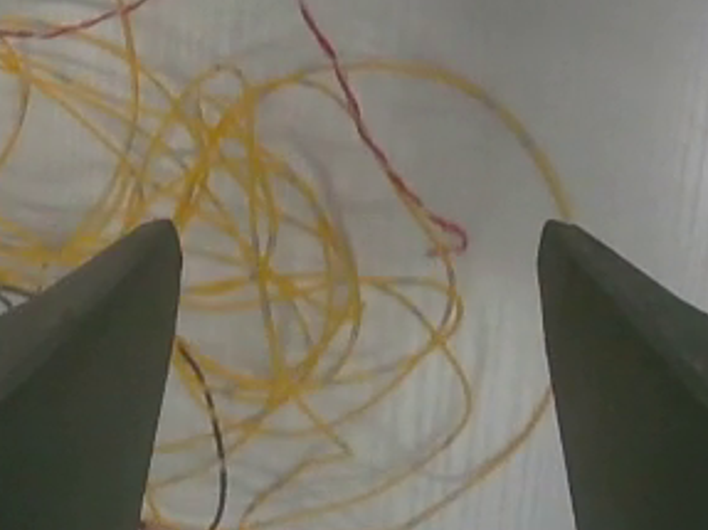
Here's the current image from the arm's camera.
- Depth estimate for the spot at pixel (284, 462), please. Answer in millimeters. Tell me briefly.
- Roughly 300 millimetres from the viewpoint.
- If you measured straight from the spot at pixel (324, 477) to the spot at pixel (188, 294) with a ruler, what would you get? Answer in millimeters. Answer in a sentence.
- It's about 68 millimetres.
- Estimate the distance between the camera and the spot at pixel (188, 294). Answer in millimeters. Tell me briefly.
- Looks like 292 millimetres.
